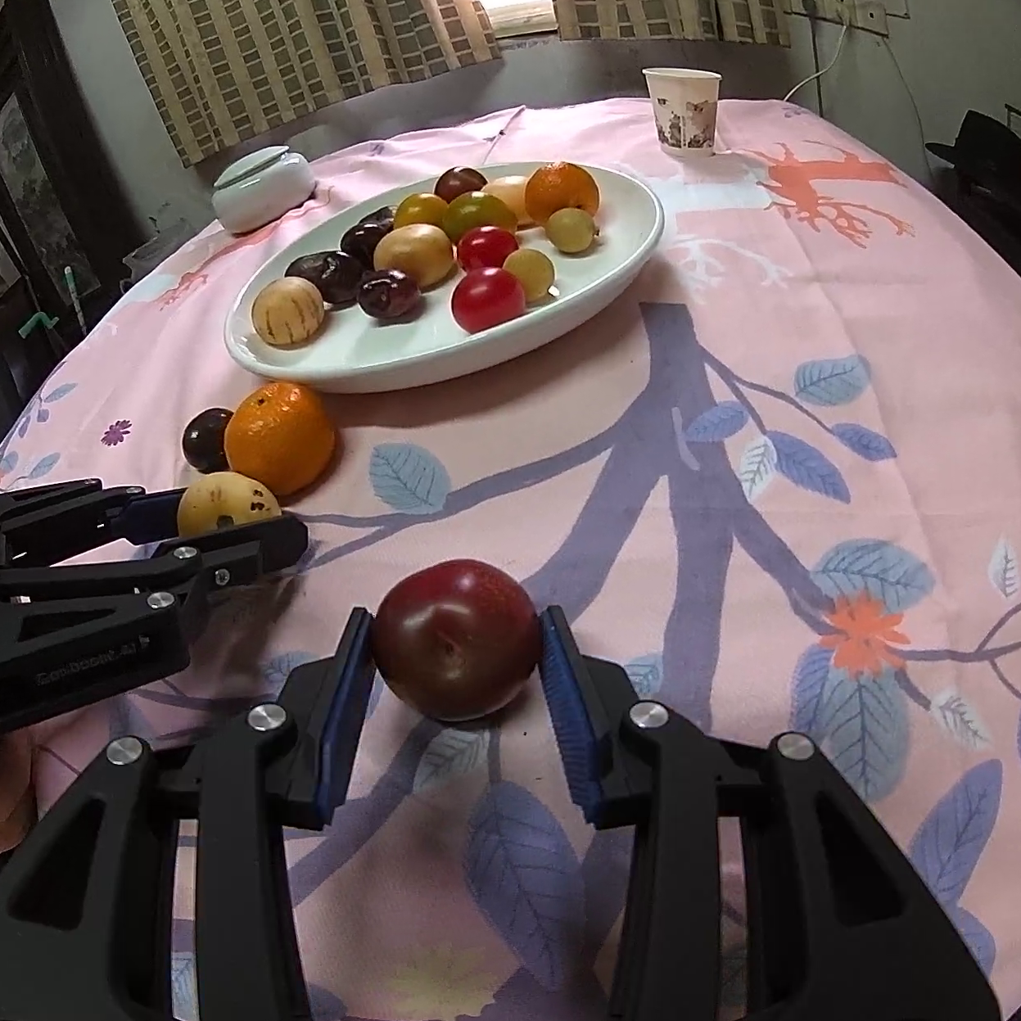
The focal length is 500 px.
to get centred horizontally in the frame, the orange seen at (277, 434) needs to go right.
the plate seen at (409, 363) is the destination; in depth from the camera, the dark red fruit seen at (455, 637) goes farther
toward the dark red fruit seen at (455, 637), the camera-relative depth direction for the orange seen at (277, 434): closer
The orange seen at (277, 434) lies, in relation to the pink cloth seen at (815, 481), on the left side of it in the image.
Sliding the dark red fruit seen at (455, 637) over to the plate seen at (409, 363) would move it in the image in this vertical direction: up.
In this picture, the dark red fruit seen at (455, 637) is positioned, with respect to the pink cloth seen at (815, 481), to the left.
